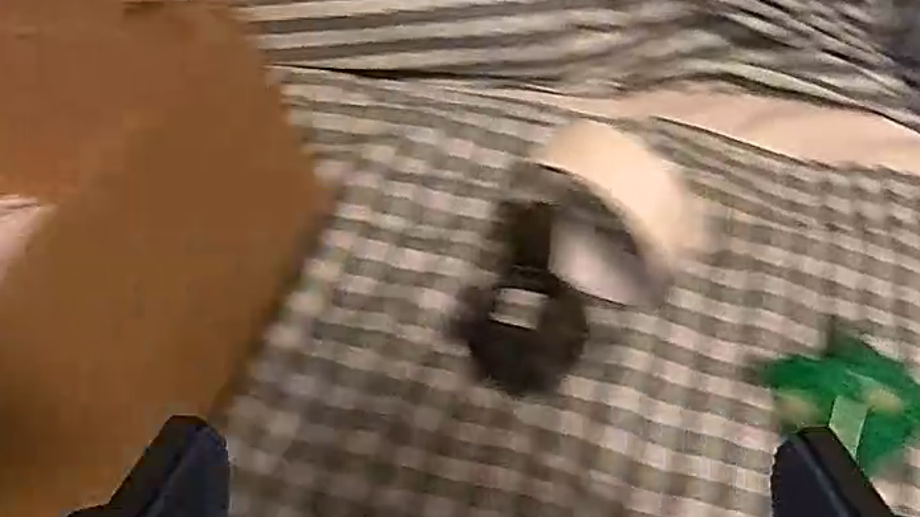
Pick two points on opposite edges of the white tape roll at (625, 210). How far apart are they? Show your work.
Real size ≈ 7.2 cm
Edge pixels: (538, 153), (674, 271)
Size in the image = √((674 - 538)² + (271 - 153)²) = 180 px
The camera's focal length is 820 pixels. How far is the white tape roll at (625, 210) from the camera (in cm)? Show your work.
Distance from the camera = focal length · real size / size in the image = 820 · 7.2 / 180 = 32.8 cm
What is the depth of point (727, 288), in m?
0.372
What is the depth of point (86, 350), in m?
0.216
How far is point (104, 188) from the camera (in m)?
0.222
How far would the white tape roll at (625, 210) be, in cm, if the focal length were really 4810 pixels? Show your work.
Distance from the camera = focal length · real size / size in the image = 4810 · 7.2 / 180 = 192.4 cm
